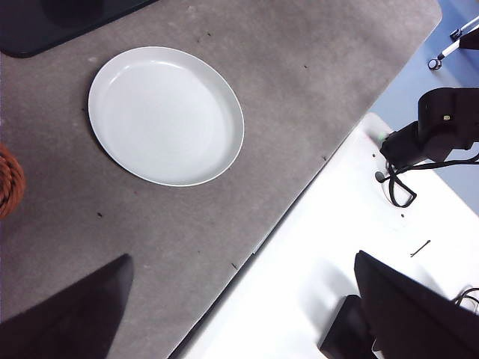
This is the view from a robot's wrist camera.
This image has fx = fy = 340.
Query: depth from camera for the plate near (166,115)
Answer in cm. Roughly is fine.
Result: 42
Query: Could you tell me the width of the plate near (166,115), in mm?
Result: 189
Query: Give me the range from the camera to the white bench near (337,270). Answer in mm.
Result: 457
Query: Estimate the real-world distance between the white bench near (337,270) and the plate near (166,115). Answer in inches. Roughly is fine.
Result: 12
